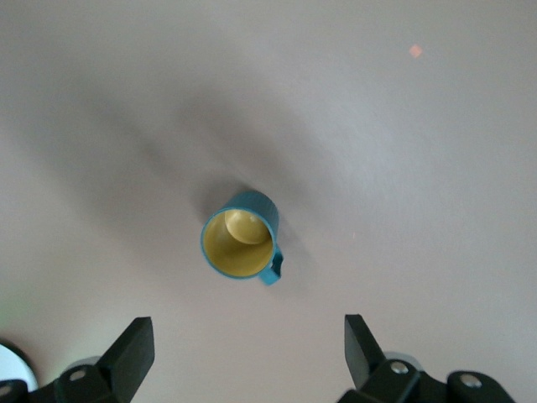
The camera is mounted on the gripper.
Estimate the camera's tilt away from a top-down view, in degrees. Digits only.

15

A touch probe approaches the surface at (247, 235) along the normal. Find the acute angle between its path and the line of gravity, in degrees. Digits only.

4

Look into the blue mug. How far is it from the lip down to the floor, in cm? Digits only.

8

